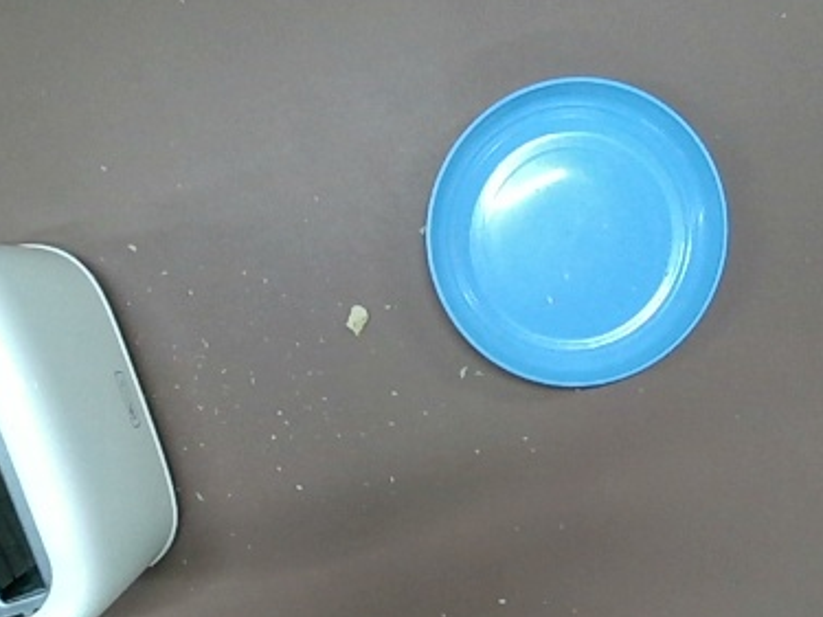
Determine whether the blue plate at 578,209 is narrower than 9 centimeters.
No
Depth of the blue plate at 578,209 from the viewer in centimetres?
The camera sees the blue plate at 578,209 at a depth of 56.7 centimeters.
